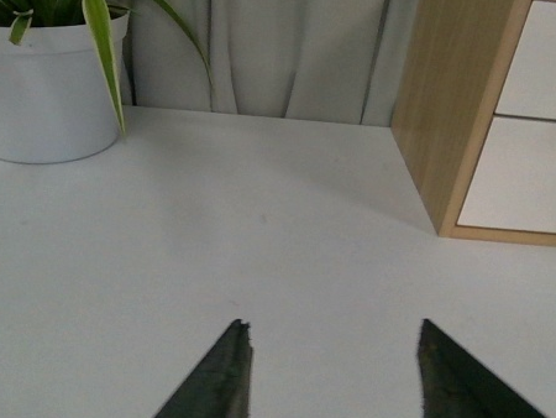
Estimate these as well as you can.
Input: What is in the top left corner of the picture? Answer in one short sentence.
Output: It is a potted plant with long, narrow leaves.
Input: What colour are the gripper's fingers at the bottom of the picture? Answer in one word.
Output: Black
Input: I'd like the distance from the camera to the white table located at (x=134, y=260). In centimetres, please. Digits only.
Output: 37.9
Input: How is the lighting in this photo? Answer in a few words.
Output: Dim and soft, with faint shadows.
